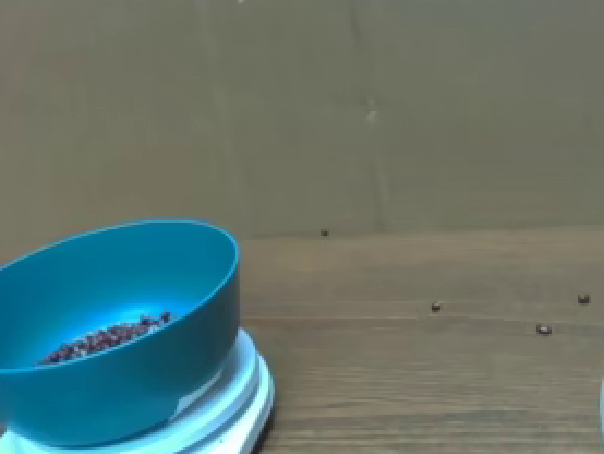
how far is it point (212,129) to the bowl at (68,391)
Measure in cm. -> about 37.8 centimeters
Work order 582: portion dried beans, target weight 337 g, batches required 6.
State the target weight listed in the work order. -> 337 g
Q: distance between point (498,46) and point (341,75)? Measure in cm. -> about 13.1 centimeters
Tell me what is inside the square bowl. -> The bowl is round; it holds small dark beans.
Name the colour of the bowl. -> Teal blue
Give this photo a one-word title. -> Beans
